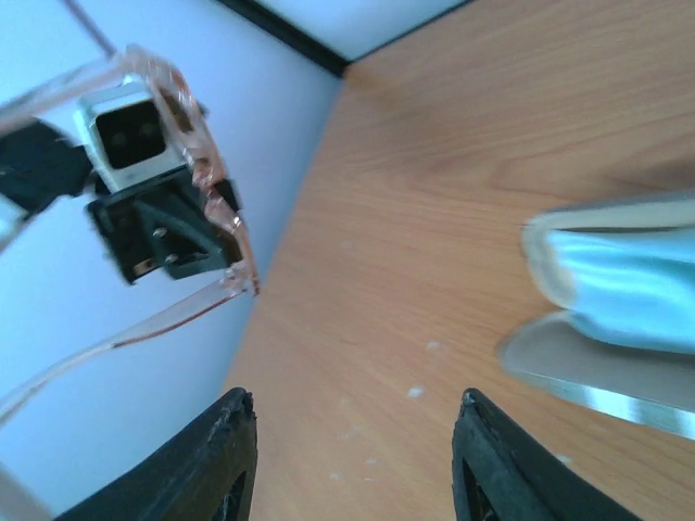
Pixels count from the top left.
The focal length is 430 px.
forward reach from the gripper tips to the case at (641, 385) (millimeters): 59
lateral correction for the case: right
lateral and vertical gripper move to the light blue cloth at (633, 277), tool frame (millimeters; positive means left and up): [-134, -28]
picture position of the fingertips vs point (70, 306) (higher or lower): lower
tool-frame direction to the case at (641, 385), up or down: down
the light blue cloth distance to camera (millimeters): 201
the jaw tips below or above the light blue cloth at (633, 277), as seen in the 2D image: below
